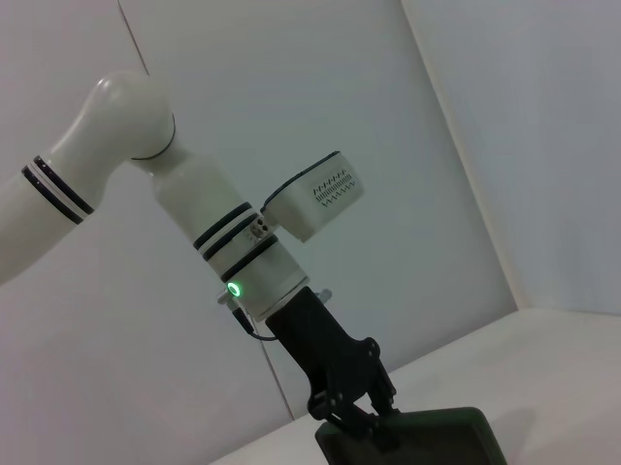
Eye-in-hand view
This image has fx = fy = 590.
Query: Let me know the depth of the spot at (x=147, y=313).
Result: Around 0.813m.
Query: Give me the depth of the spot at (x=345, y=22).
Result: Maybe 0.870m.
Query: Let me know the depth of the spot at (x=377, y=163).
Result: Its depth is about 0.885m.
